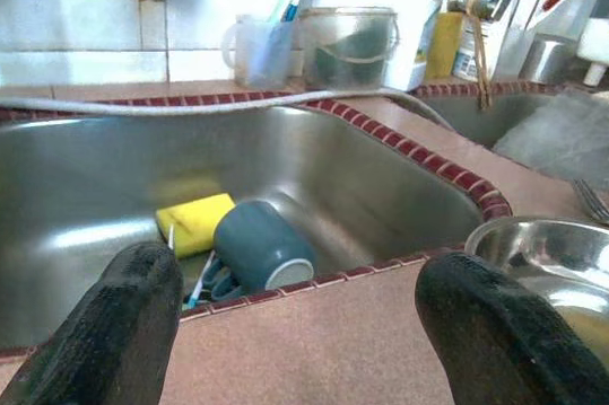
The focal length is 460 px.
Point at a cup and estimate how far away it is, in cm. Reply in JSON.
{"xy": [263, 42], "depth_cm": 52.7}
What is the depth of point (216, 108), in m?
0.503
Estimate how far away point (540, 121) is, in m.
0.703
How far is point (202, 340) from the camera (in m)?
0.204
